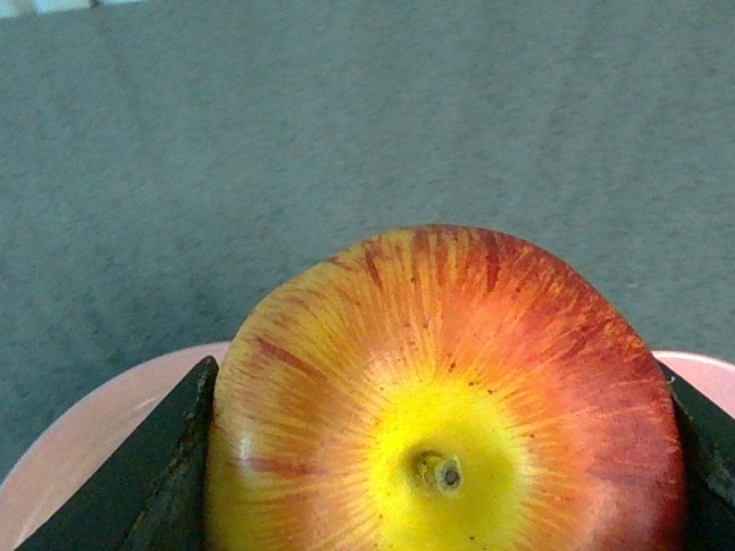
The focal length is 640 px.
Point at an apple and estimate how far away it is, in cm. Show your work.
Location: (445, 426)
Endpoints: (215, 415), (672, 415)
Size in the image = 672 - 215 = 457 px
Physical size ≈ 5.9 cm
Distance = focal length × physical size / size in the image = 640 × 5.9 / 457 = 8.3 cm
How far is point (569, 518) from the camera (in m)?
0.07
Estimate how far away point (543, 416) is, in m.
0.08
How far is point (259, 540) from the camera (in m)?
0.07
